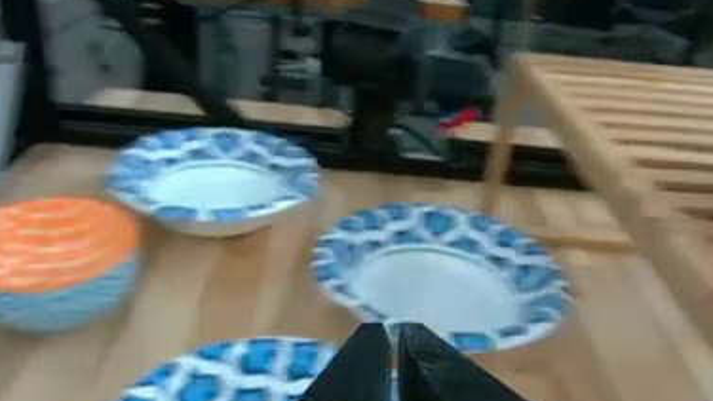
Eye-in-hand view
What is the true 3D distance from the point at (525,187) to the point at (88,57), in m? approximately 3.133 meters
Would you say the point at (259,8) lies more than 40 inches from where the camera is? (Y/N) Y
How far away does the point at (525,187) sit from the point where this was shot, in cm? approximately 68.4 centimeters
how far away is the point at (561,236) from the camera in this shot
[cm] approximately 58.4 centimeters
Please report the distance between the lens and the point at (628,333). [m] approximately 0.473 meters
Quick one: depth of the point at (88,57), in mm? approximately 3285 millimeters
